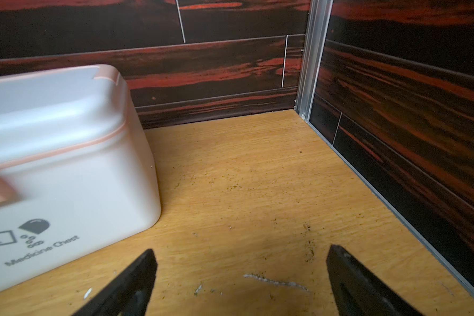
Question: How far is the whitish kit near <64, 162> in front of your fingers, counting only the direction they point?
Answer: 0.060 m

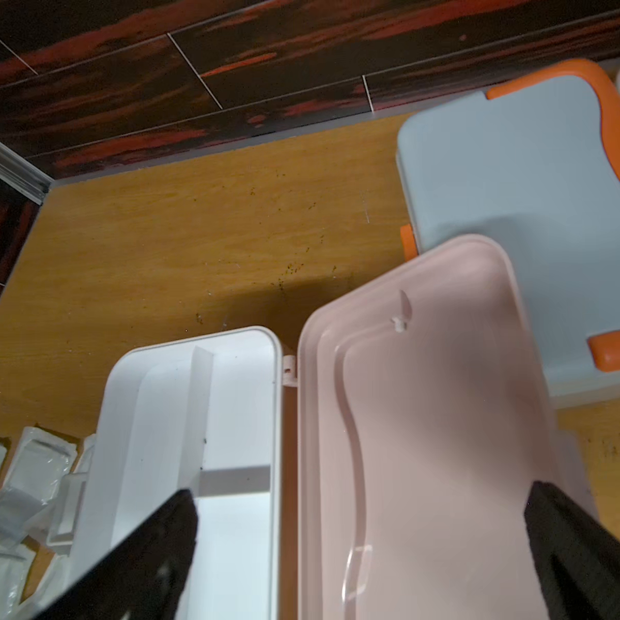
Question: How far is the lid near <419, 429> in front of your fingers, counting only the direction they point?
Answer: 0.084 m

